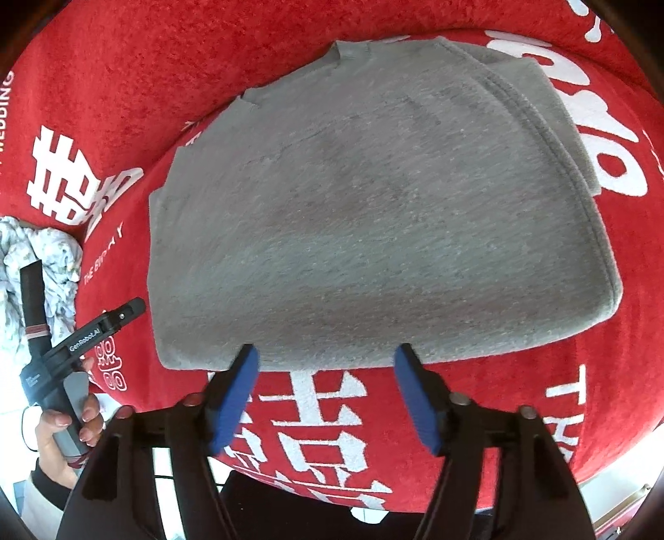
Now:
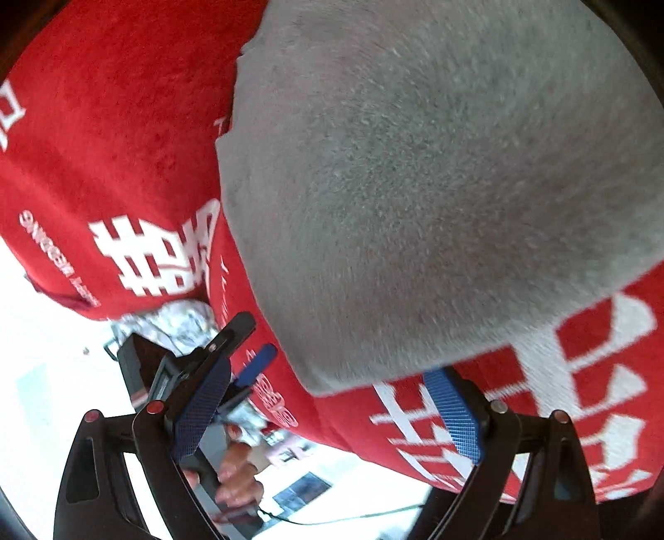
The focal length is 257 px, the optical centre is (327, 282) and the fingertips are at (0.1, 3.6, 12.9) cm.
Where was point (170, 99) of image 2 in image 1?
[174, 91]
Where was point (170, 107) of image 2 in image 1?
[170, 96]
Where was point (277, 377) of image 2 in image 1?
[122, 341]
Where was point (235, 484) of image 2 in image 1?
[94, 427]
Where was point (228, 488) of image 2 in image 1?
[90, 430]
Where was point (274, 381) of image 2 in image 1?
[118, 344]
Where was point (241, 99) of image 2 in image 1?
[218, 127]
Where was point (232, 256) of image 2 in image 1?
[132, 229]
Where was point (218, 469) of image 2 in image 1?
[79, 411]
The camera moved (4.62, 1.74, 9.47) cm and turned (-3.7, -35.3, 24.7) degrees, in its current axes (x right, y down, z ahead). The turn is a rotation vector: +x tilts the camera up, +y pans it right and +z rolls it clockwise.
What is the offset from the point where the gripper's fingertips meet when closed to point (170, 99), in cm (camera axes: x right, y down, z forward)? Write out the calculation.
Match in image 1: (174, 91)
Lens distortion: too large to triangulate
Depth by eye ≈ 16.8 cm
Right of the camera ≈ -15.5 cm
Down from the camera ≈ -18.0 cm
From the fingertips = (right, down, depth) - fingertips = (-15.5, -18.0, 16.8) - (0.1, 3.6, 12.9) = (-15.6, -21.6, 3.9) cm
Between the fingers? no
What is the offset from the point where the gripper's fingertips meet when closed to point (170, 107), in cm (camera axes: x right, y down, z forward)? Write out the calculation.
Match in image 1: (170, 96)
Lens distortion: too large to triangulate
Depth by eye ≈ 17.6 cm
Right of the camera ≈ -15.8 cm
Down from the camera ≈ -17.6 cm
From the fingertips = (right, down, depth) - fingertips = (-15.8, -17.6, 17.6) - (0.1, 3.6, 12.9) = (-15.9, -21.2, 4.7) cm
Between the fingers? no
